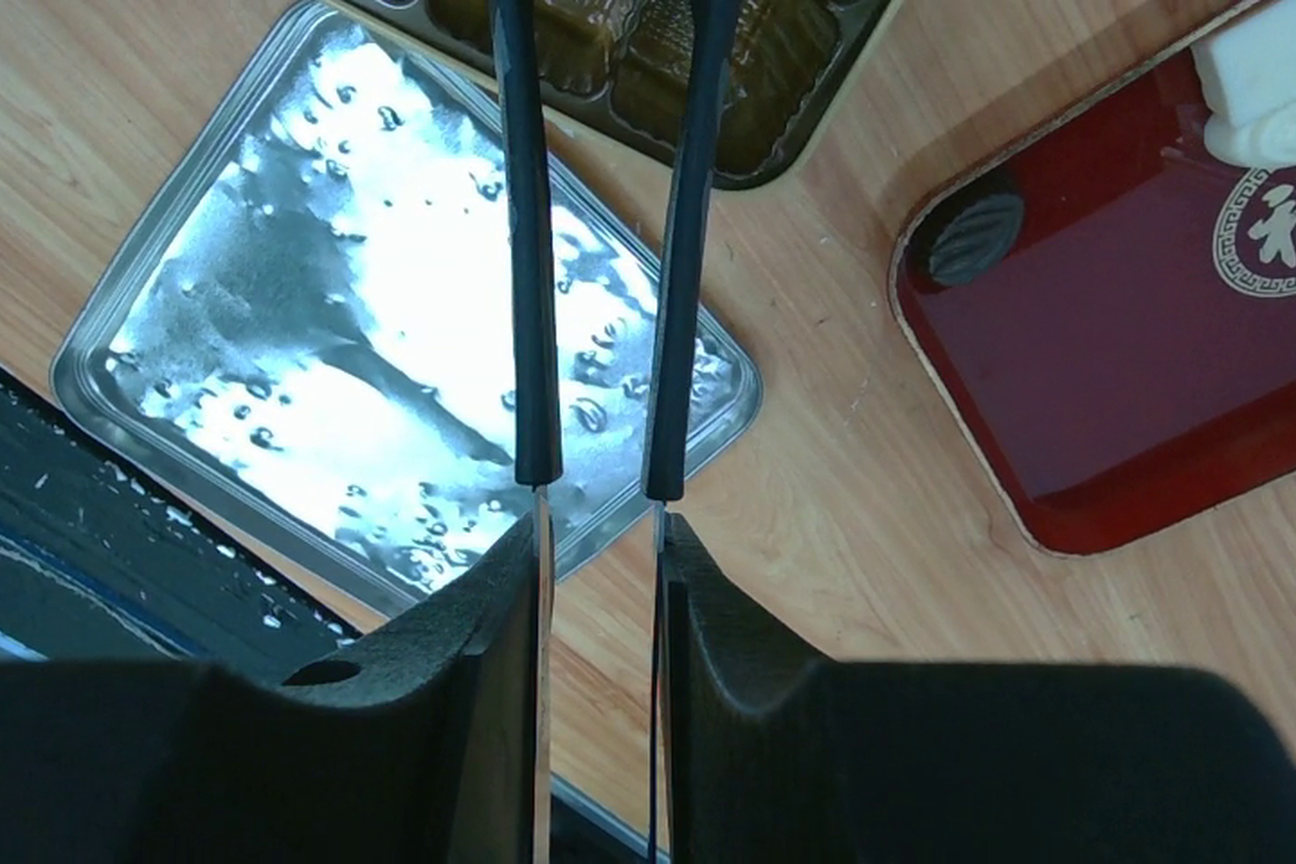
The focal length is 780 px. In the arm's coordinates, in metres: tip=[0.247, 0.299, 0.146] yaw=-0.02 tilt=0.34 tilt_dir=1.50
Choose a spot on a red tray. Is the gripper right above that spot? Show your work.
Red tray: pixel (1165, 355)
Going straight down, the gripper lands at: (613, 297)
Offset right in the image ≈ 0.192 m
Offset up in the image ≈ -0.023 m
Image right, in the arm's axes = (cos(yaw), sin(yaw)) = (cos(-0.02), sin(-0.02)) = (1.000, -0.020)
Image up, in the arm's axes = (-sin(yaw), cos(yaw)) = (0.020, 1.000)
Move = offset right × image right + offset up × image up = 0.192 × (1.000, -0.020) + (-0.023) × (0.020, 1.000) = (0.192, -0.027) m
Target = tip + move = (0.247, 0.299) + (0.192, -0.027) = (0.439, 0.272) m
Length of the move = √(0.192² + (-0.027)²) = 0.194 m
Lined up (within 0.02 m)? 0.194 ≥ 0.02, so no
